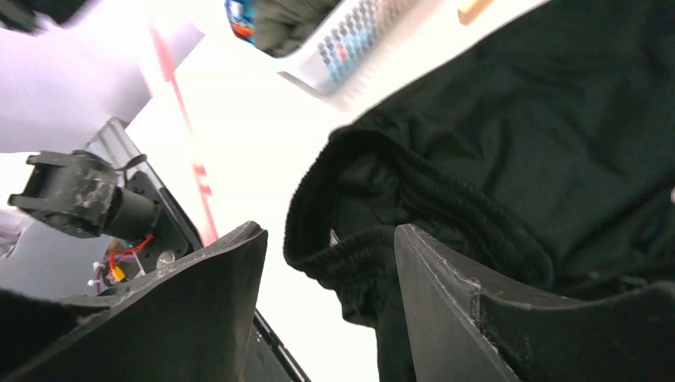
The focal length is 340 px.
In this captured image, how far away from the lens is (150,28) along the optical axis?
0.598 metres

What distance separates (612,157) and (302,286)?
0.953 feet

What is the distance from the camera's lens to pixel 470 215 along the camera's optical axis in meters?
0.275

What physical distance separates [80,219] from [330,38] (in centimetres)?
32.7

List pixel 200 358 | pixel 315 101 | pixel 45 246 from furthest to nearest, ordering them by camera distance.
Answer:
pixel 45 246 → pixel 315 101 → pixel 200 358

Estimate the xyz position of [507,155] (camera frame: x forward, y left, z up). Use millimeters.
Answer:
(310, -157, 31)

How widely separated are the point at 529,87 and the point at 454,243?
16.9 cm

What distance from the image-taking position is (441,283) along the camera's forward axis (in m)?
0.090

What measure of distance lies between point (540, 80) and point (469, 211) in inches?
6.16

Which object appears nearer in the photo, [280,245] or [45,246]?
[280,245]

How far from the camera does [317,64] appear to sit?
0.371m

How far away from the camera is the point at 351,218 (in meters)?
0.348

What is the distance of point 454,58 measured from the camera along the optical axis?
378 millimetres

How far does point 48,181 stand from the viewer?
35.5 centimetres

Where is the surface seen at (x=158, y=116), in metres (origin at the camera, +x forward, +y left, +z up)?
(0.596, 0.308, 0.127)

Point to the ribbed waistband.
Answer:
[375, 239]

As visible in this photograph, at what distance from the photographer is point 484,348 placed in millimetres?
65

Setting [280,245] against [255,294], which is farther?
[280,245]
